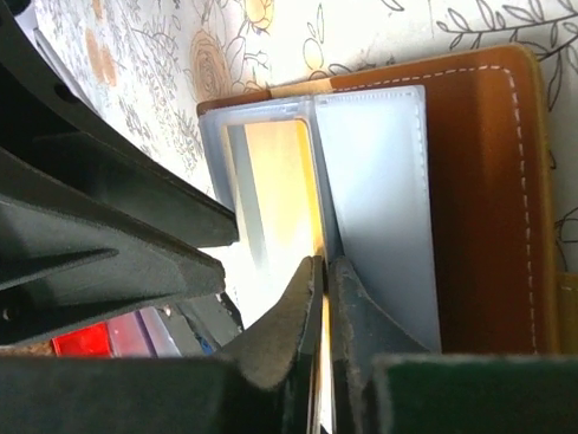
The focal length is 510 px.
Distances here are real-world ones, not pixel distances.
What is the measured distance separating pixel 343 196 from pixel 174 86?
150 mm

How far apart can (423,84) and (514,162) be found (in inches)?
1.00

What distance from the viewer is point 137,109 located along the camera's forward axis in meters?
0.321

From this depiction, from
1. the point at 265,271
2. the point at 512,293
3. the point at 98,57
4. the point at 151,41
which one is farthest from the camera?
the point at 98,57

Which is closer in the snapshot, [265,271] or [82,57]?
[265,271]

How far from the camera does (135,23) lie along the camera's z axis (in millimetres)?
277

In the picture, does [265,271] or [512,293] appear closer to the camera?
[512,293]

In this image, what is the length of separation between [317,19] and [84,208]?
0.089 meters

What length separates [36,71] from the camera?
183 millimetres

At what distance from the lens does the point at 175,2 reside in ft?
0.723

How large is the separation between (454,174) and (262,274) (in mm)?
106

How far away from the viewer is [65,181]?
0.192 meters

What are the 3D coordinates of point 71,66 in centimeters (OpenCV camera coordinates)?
(-19.8, -13.8, 47.9)

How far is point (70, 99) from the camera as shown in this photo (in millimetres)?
188

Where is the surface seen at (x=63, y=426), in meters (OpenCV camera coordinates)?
(-0.013, 0.013, 0.032)

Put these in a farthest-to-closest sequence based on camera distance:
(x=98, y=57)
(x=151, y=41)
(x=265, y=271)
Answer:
(x=98, y=57) → (x=151, y=41) → (x=265, y=271)

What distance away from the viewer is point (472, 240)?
100 millimetres

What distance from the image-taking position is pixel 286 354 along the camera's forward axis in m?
0.079

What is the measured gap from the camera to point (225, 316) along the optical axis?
0.286m

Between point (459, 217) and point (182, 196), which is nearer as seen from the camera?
point (459, 217)

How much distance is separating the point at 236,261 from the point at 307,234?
7.4 centimetres

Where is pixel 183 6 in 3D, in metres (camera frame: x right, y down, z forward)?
(-0.043, -0.087, 0.213)
